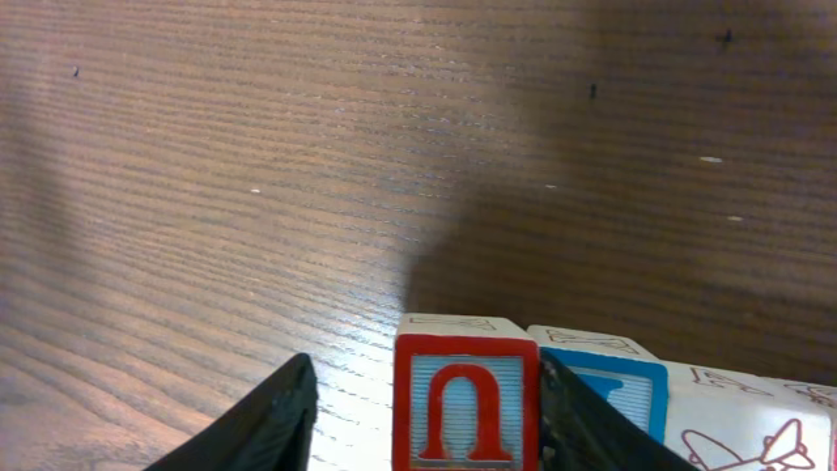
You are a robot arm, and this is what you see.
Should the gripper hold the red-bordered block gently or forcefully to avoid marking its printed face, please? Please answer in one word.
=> Gently
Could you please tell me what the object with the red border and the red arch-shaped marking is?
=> It appears to be a toy block with a printed face.
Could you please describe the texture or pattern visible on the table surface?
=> The table surface is brown with a streaky wood-grain pattern.
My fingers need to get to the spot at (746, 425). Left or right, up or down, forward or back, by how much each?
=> right by 2.7 inches, down by 0.1 inches, back by 0.3 inches
